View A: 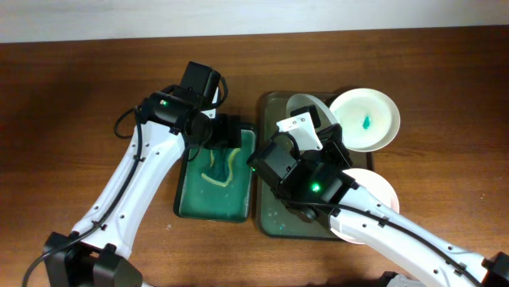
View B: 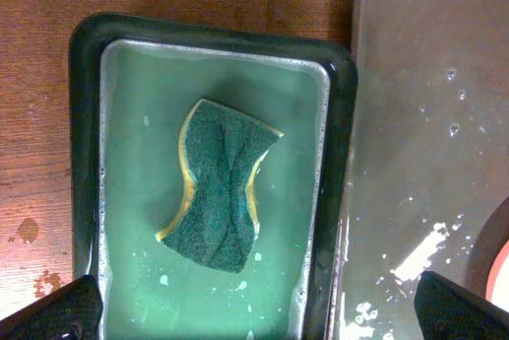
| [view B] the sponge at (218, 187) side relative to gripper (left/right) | left |
